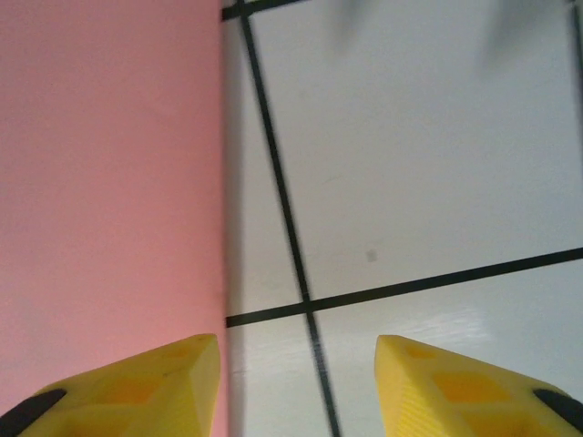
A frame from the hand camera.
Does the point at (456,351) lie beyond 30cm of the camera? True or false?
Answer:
false
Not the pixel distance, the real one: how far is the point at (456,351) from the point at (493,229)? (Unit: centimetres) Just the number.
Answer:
4.5
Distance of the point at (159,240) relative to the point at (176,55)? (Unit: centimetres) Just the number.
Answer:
6.2
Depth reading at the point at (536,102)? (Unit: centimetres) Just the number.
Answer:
11.4
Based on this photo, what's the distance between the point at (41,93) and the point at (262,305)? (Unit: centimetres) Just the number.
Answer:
10.4
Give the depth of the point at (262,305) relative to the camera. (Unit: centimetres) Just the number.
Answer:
12.7
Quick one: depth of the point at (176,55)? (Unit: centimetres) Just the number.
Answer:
11.6
